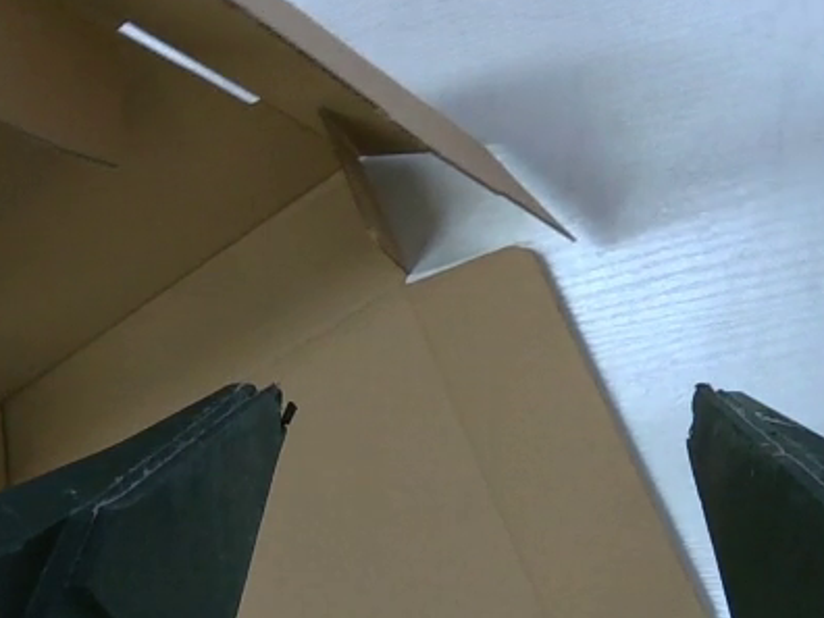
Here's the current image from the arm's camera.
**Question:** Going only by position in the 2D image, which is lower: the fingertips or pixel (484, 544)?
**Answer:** pixel (484, 544)

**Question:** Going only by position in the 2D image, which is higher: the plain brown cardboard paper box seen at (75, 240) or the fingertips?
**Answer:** the plain brown cardboard paper box seen at (75, 240)

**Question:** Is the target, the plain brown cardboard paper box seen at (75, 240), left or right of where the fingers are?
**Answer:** left

